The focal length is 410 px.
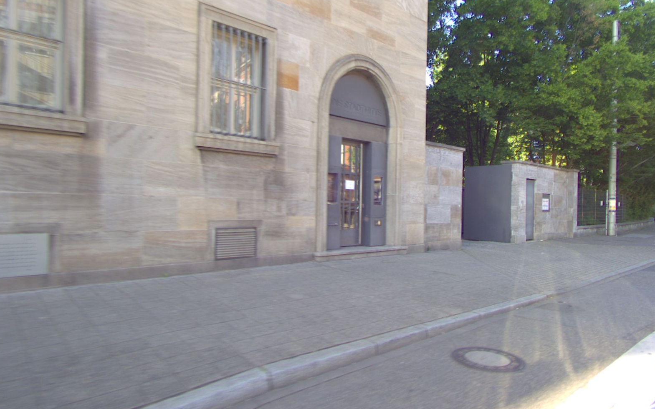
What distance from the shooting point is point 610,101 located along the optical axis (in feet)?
66.1

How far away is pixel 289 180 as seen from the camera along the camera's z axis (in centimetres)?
849

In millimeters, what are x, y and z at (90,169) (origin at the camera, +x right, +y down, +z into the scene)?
(-3493, -493, 6089)

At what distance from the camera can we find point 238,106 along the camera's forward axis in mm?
8027

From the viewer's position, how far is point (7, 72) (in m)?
5.66

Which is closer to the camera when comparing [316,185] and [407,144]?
[316,185]

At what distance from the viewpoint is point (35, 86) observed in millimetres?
5872

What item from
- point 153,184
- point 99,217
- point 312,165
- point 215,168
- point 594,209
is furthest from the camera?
point 594,209

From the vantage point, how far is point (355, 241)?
1035 cm

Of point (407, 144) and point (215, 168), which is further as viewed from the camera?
point (407, 144)

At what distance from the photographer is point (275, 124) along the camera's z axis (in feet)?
26.7

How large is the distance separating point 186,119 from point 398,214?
19.1ft

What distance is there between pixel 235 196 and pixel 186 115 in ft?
5.29

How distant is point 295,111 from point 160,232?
3.55 meters

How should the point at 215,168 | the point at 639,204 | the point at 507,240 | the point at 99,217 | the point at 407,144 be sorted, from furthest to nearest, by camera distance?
the point at 639,204
the point at 507,240
the point at 407,144
the point at 215,168
the point at 99,217

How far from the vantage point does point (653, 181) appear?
37.5 m

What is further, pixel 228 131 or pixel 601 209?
pixel 601 209

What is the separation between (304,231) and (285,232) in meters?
0.51

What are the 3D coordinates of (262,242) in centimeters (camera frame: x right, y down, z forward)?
(-127, 70, 807)

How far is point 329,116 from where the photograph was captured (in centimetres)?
905

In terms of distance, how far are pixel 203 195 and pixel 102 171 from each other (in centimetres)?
162

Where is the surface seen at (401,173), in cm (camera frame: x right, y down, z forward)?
(190, -76, 1068)

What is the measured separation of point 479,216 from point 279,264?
11.8 m
